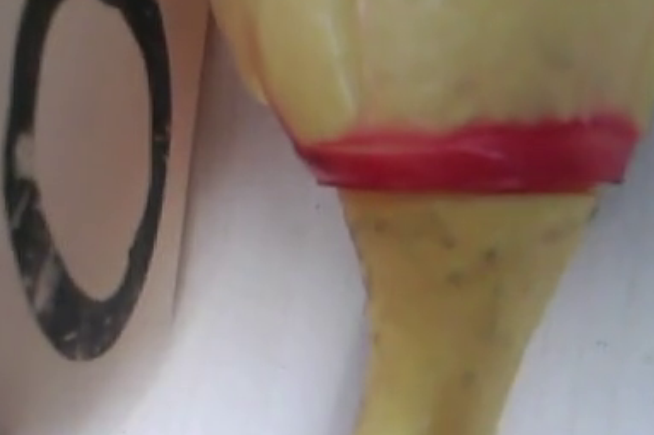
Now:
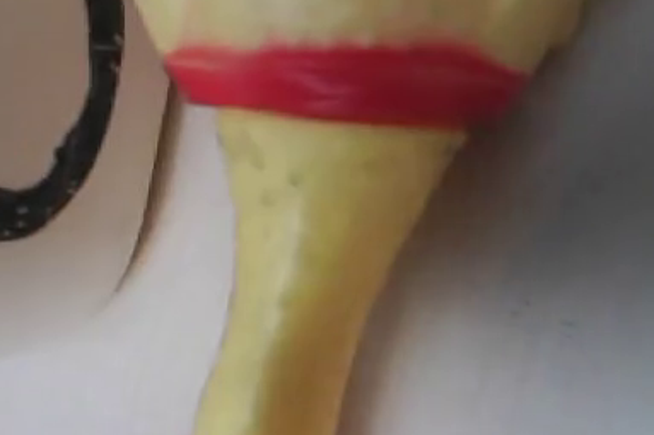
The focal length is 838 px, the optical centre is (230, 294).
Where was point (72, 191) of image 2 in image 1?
[138, 293]
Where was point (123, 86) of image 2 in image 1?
[169, 176]
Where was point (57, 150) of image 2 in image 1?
[129, 251]
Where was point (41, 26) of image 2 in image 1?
[125, 123]
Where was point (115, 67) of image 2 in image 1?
[165, 157]
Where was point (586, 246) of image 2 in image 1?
[645, 286]
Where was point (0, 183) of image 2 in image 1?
[94, 294]
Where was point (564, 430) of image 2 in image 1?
out of view
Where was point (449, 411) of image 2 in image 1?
out of view
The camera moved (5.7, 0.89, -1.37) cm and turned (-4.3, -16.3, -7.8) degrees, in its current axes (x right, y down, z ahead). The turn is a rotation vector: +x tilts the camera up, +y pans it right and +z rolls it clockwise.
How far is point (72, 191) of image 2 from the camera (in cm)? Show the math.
Match in image 1: (138, 293)
Lens distortion: small
With the camera's turn undone = (138, 293) rotated by (4.3, 16.3, 7.8) degrees = (383, 233)
Disparity in x = 383 − 72 = 311 px
Pixels from centre = 383 − 230 = 153 px
Depth = (focal length × move right − pixels from centre × move ahead) / disparity = (838 × 5.7 − 153 × (-1.37)) / 311 = (4776.6 − (-209.61)) / 311 = 4986.21 / 311 = 16.0 cm
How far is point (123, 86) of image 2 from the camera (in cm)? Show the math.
Match in image 1: (169, 176)
Lens distortion: small
With the camera's turn undone = (169, 176) rotated by (4.3, 16.3, 7.8) degrees = (432, 117)
Disparity in x = 432 − 123 = 309 px
Pixels from centre = 432 − 230 = 202 px
Depth = (focal length × move right − pixels from centre × move ahead) / disparity = (838 × 5.7 − 202 × (-1.37)) / 309 = (4776.6 − (-276.74)) / 309 = 5053.34 / 309 = 16.4 cm
